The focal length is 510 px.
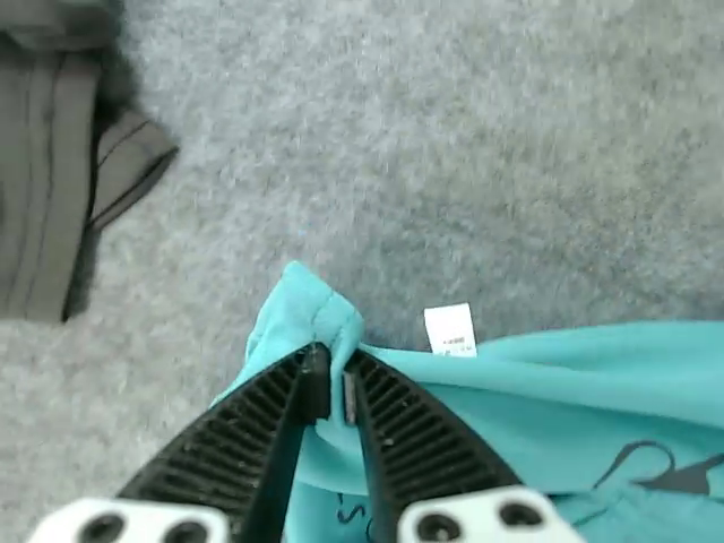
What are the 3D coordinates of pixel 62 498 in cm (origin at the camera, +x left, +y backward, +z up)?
(11.2, -20.0, -8.9)

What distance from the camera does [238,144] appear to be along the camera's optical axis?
6.86 inches

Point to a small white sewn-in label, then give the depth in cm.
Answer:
(451, 328), 18.9 cm

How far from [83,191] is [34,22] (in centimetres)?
5.1

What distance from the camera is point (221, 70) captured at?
16.9 cm

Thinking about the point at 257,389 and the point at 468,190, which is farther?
the point at 468,190

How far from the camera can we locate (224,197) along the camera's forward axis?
7.01 inches

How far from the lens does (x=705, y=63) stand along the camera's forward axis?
172mm

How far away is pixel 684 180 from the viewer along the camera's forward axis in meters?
0.180

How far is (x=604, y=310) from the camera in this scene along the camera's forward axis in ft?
0.624

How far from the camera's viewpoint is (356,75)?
0.170 metres

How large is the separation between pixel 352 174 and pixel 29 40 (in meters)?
0.101

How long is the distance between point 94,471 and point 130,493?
140 mm

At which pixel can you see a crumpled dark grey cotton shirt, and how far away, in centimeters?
(45, 158), 16.1 centimeters

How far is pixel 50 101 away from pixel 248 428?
12.0cm

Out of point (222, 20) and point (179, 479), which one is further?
point (222, 20)

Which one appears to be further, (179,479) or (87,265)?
(87,265)

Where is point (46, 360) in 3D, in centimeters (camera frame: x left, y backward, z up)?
(11.1, -18.9, -3.4)

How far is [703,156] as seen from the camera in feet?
0.586
